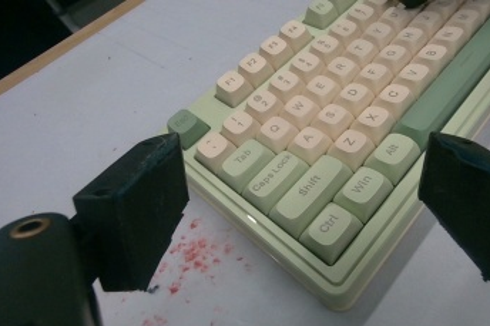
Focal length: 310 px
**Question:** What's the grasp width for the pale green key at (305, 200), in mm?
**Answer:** 16mm

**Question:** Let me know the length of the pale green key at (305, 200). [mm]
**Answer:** 40mm

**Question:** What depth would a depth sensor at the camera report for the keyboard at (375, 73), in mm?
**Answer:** 171mm

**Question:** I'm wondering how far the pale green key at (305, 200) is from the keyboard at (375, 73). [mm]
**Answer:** 86mm

